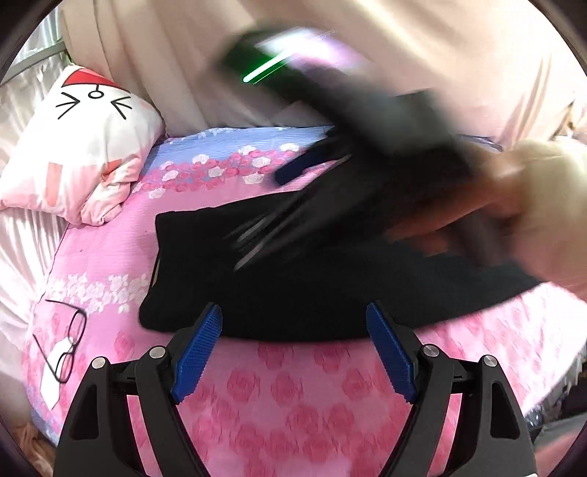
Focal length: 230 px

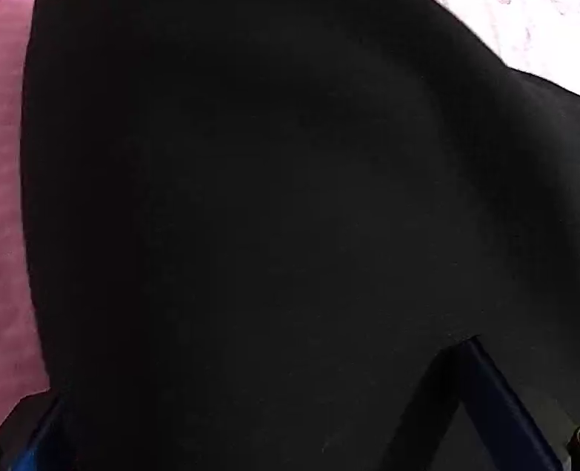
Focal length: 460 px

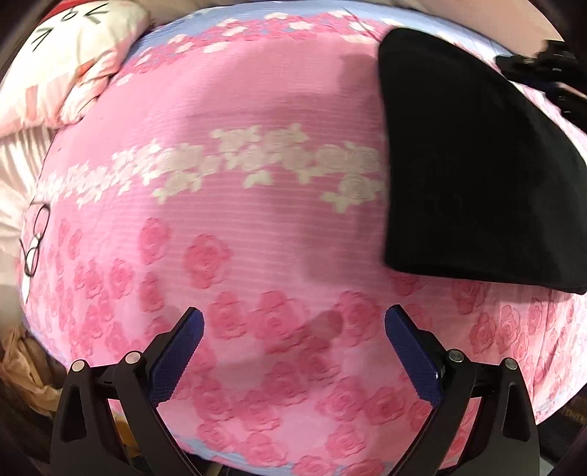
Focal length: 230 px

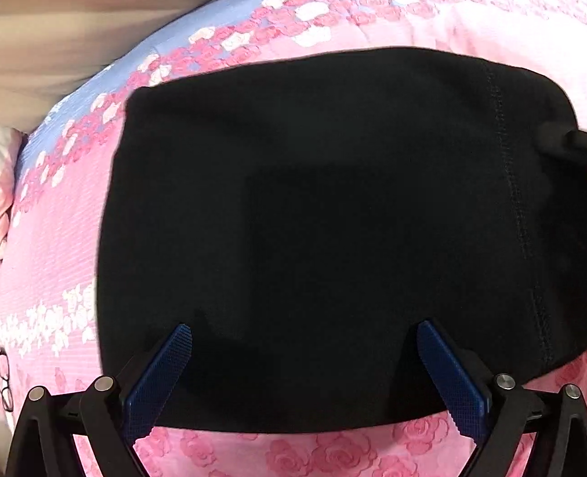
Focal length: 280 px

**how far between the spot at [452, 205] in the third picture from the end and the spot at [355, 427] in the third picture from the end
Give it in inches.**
approximately 2.6 inches

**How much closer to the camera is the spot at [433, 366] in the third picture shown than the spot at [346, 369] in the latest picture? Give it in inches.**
2.8 inches

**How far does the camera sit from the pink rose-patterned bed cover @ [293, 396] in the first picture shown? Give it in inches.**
approximately 7.3 inches

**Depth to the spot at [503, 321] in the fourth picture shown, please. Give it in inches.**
approximately 4.5 inches

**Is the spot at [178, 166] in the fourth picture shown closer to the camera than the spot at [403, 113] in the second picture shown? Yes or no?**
no

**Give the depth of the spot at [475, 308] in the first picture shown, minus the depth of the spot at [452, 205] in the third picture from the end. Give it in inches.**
3.7 inches

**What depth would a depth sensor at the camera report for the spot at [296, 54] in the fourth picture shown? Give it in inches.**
approximately 8.8 inches

